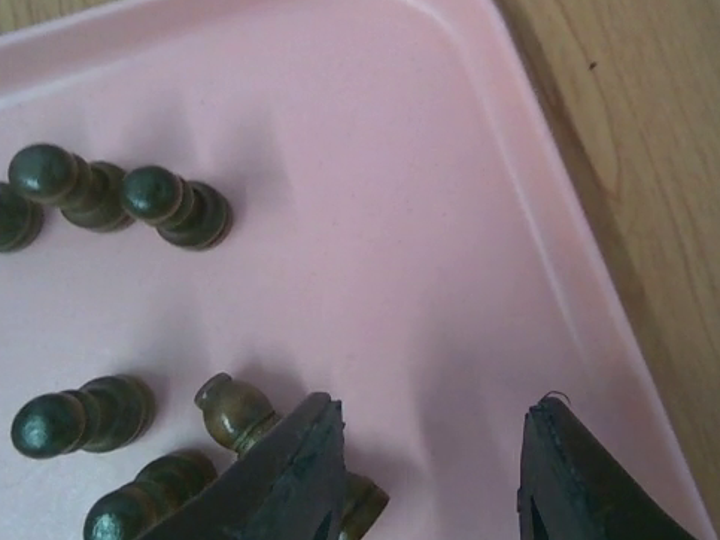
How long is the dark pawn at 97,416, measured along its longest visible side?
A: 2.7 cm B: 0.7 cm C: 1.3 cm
A
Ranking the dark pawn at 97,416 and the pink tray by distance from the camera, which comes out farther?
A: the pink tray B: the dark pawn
A
